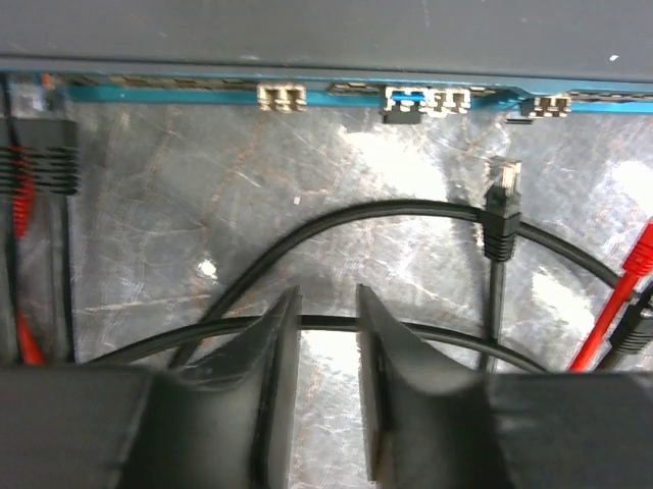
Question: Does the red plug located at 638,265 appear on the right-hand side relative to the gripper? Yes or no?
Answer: Yes.

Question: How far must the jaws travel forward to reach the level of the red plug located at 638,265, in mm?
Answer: About 7 mm.

